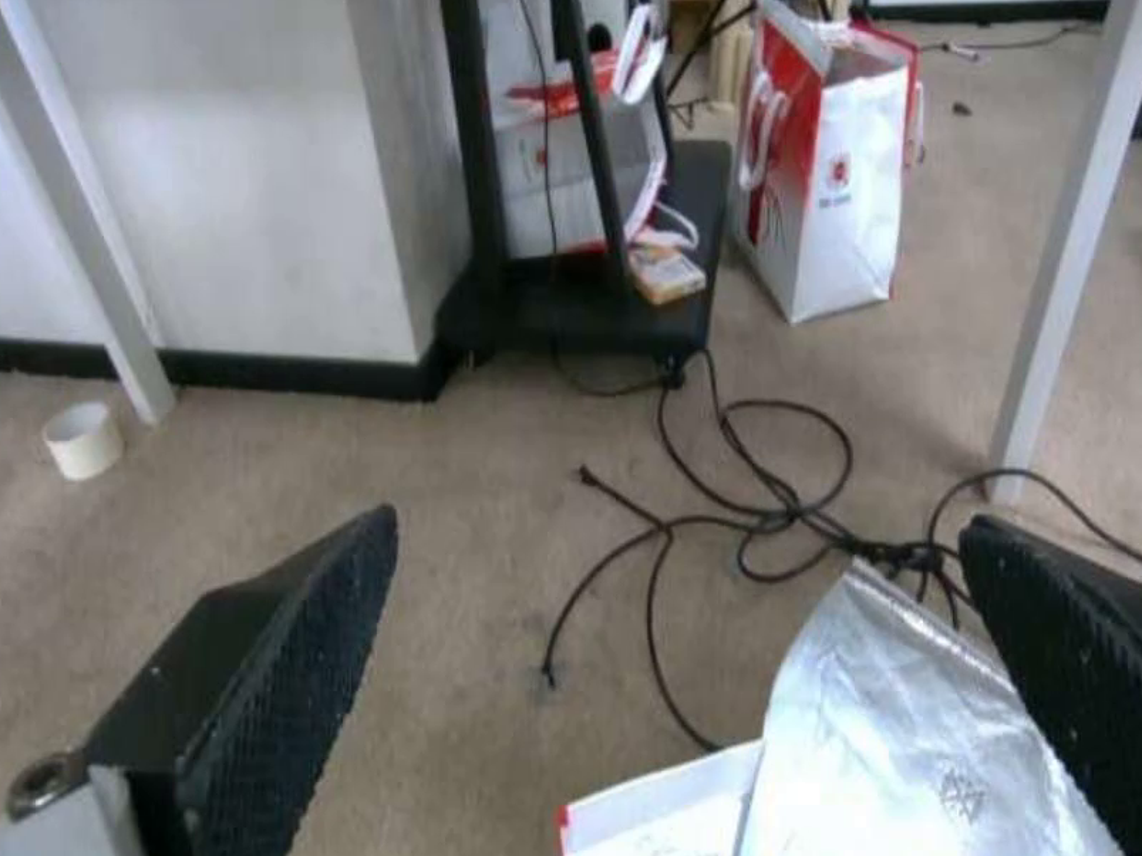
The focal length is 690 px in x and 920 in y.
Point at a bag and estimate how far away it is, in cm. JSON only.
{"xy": [831, 108], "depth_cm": 98.0}
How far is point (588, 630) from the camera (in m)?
0.752
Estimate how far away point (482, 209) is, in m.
1.024
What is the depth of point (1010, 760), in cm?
30.9
